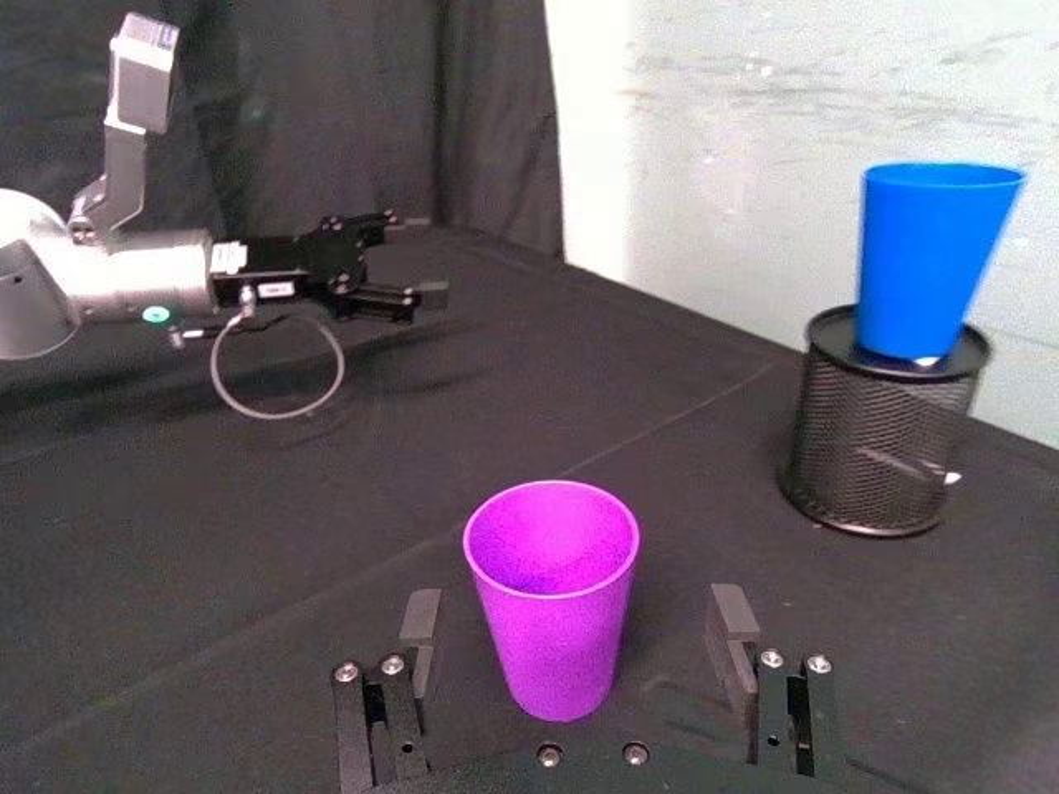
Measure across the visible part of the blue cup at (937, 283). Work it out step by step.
True size ≈ 9.5 cm
Edge pixels: (933, 356), (944, 163)
Size in pixels = sqrt((944 - 933)^2 + (356 - 163)^2) = 193 px
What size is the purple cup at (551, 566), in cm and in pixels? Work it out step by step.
True size ≈ 9.5 cm
Edge pixels: (551, 482), (551, 720)
Size in pixels = 720 - 482 = 238 px
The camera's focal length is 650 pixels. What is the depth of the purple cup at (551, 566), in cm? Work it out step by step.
Distance from the camera = focal length * true size / size in pixels = 650 * 9.5 / 238 = 25.9 cm
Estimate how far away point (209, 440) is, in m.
0.466
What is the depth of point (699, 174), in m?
0.918
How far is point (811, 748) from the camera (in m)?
0.121
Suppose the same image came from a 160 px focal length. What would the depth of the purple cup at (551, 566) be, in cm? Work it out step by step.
Distance from the camera = focal length * true size / size in pixels = 160 * 9.5 / 238 = 6.4 cm
